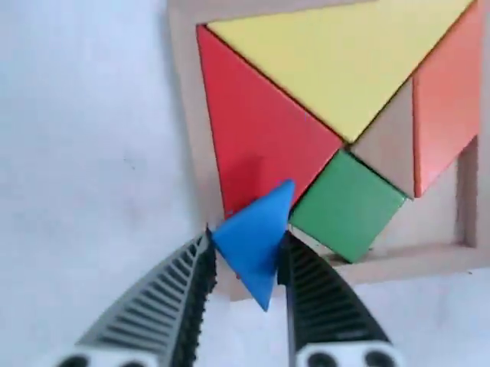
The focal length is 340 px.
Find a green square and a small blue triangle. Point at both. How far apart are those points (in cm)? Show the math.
Green square: at (345, 206), depth ≈ 13.8 cm
Small blue triangle: at (253, 237), depth ≈ 11.5 cm
Offset across the image ≈ 3.8 cm
Depth offset = 13.8 - 11.5 = 2.3 cm
Total distance = √(offset across the image² + depth offset²) = √(3.8² + 2.3²) = 4.4 cm
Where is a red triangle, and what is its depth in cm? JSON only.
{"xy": [256, 134], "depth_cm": 13.1}
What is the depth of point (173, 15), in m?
0.12
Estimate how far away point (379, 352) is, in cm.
7.4
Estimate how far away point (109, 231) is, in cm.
14.8
